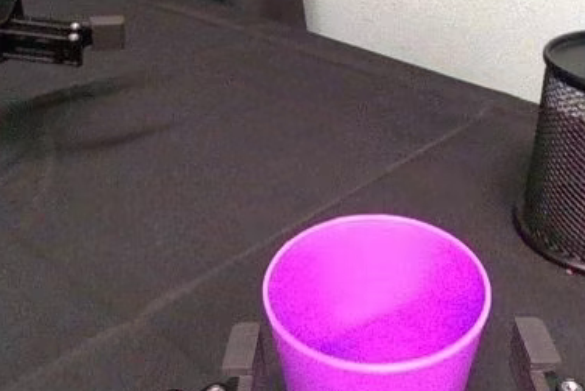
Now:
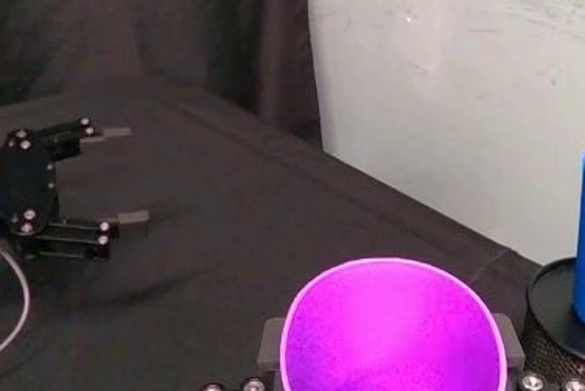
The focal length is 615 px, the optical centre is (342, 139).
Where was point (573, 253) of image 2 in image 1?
hidden
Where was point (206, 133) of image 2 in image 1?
[185, 21]
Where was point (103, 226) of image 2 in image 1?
[74, 26]
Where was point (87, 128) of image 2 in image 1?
out of view
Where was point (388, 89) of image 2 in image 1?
[373, 0]
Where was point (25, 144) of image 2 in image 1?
out of view
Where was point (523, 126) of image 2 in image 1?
[515, 18]
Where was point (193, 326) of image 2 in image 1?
[177, 160]
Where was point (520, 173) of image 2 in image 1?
[512, 70]
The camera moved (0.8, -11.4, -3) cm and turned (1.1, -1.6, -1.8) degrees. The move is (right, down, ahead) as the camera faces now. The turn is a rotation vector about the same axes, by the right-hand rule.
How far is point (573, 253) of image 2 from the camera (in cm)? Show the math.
In image 1: hidden, so can't triangulate
Depth by eye: about 80.2 cm
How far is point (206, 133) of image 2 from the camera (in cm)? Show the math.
In image 1: (185, 21)
Lens distortion: small
Corrected for the turn = (185, 21) rotated by (-1.1, 1.6, 1.8) degrees = (207, 29)
Shift in y = 29 - 133 = -104 px
Pixels from centre = 29 - 139 = -110 px
Depth = (focal length * move down - pixels from centre * move ahead) / shift = (615 * (-11.4) - (-110) * (-3)) / (-104) = (-7011 - 330) / (-104) = -7341 / (-104) = 70.6 cm
